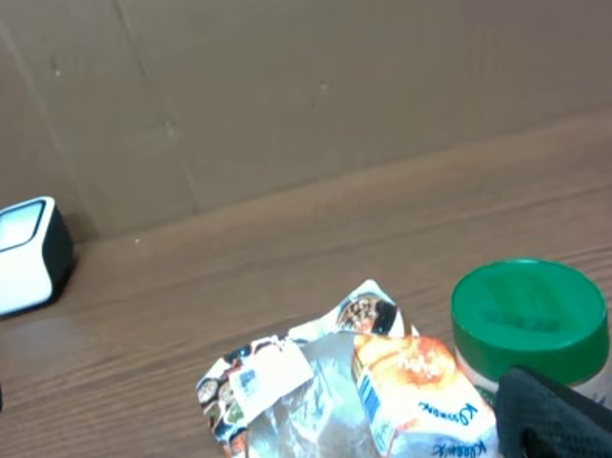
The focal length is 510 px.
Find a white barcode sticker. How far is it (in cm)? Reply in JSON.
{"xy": [277, 370], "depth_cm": 31.0}
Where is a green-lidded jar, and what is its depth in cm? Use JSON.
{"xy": [528, 306], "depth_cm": 22.9}
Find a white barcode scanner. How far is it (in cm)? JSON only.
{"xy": [20, 266], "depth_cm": 54.3}
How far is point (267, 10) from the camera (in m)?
0.555
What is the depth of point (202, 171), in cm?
64.5
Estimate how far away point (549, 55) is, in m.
0.555
